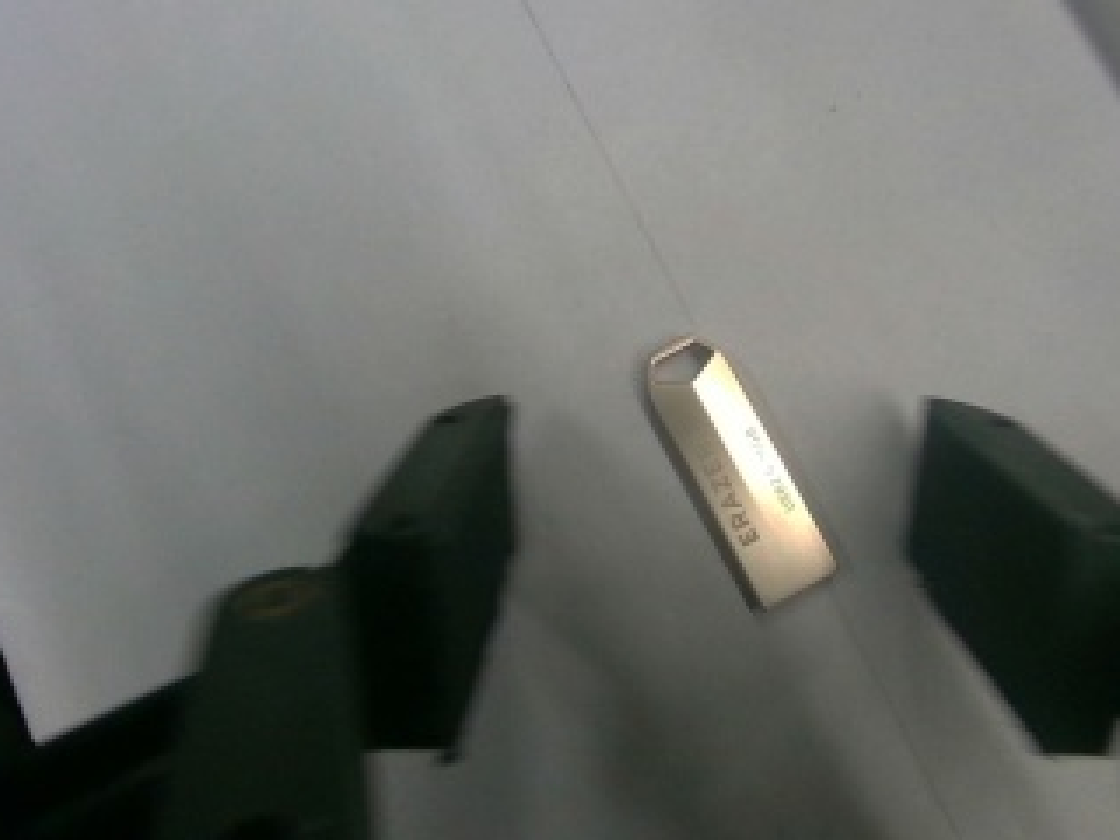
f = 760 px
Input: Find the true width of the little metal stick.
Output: 1.2 cm
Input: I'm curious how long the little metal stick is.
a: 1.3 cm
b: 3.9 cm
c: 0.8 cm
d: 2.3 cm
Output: b: 3.9 cm
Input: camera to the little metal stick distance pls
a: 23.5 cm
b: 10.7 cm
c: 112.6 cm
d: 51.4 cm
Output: b: 10.7 cm
